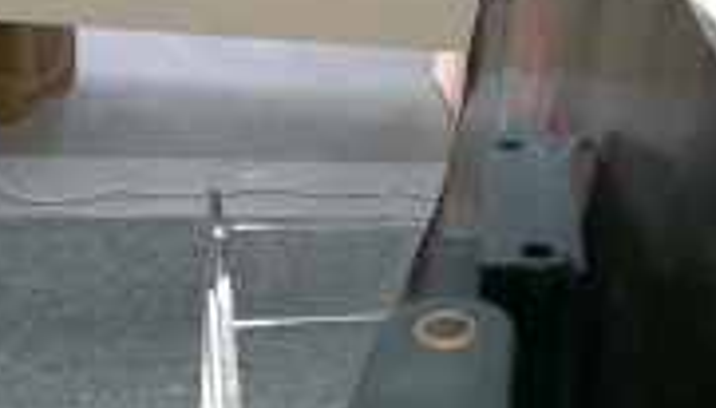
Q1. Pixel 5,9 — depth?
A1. 141.7 cm.

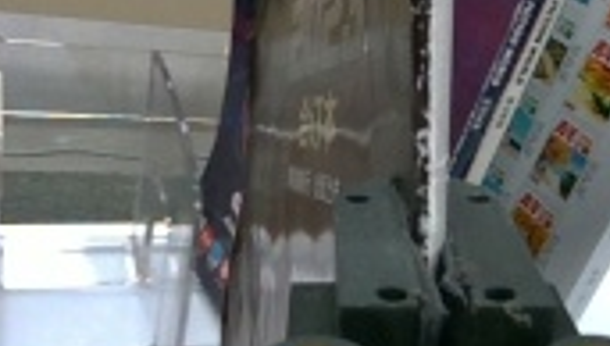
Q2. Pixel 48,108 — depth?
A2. 41.0 cm.

